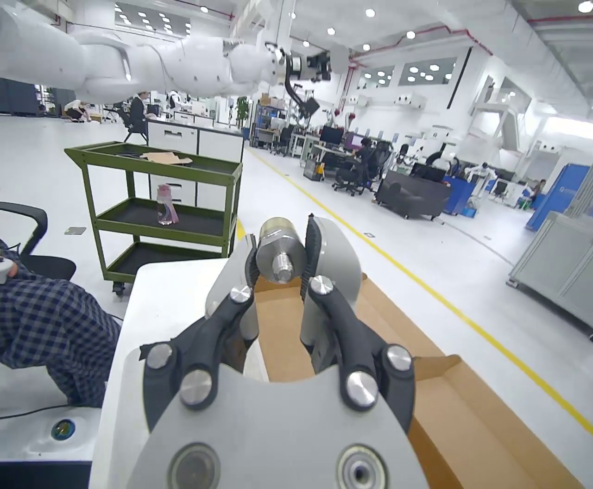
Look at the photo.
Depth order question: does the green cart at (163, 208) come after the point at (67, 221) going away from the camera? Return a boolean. False
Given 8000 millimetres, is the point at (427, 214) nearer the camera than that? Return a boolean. True
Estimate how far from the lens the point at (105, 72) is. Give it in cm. 38.8 centimetres.
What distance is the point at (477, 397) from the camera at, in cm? 40.6 centimetres.
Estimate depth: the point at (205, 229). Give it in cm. 121.7 centimetres.
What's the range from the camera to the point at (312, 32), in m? 5.608 metres.
